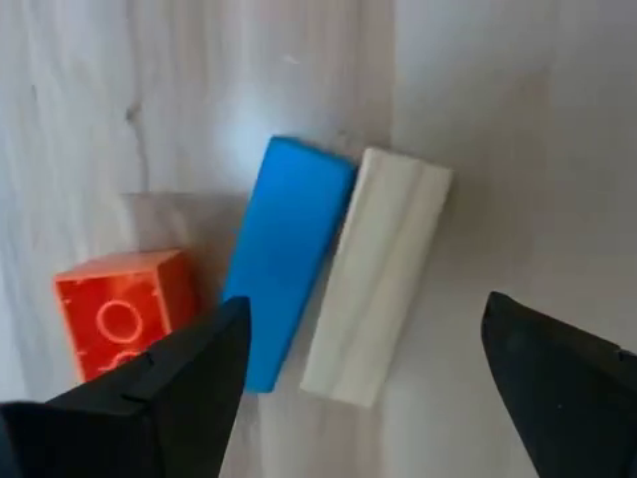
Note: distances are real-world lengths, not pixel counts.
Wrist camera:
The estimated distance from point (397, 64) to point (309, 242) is 0.058 m.
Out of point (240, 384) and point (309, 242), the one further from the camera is point (309, 242).
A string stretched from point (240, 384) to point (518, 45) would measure 0.118 m.
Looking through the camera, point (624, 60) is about 0.119 m away.
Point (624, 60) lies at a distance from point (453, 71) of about 0.048 m.
